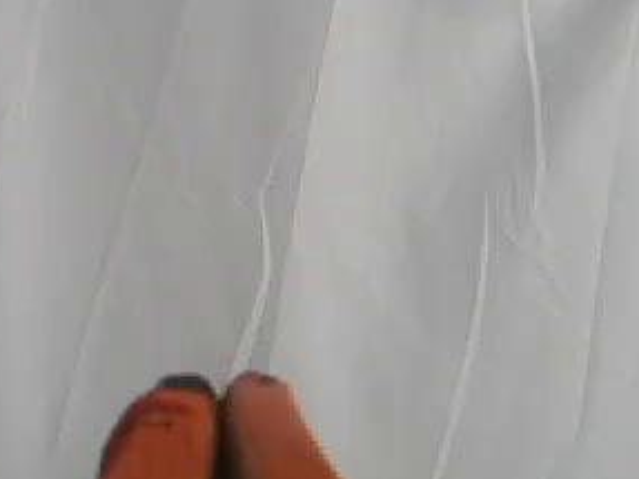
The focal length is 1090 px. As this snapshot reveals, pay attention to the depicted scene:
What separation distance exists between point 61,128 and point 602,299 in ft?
1.35

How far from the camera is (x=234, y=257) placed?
0.77 m

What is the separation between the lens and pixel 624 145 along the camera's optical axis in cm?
85.1

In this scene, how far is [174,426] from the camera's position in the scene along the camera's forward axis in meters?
0.10

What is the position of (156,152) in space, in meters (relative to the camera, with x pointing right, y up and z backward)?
(-0.113, 0.060, -0.756)

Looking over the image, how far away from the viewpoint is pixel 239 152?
2.540 ft

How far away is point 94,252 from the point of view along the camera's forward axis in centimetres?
73.5

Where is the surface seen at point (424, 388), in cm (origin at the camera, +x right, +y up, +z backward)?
(7.2, -10.4, -79.3)

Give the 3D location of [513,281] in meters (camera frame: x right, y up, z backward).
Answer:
(0.139, -0.030, -0.818)

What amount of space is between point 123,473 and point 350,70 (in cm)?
72.7

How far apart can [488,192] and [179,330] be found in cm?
25.2

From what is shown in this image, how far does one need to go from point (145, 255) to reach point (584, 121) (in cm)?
34.7

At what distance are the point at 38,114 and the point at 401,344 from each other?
30.1cm

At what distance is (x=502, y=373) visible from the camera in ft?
2.65

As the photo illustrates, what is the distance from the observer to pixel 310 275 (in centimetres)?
78.0

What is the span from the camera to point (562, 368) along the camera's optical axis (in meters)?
0.82

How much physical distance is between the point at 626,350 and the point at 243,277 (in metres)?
0.29

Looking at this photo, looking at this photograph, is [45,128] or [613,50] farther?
[613,50]

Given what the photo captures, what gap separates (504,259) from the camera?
0.82 m
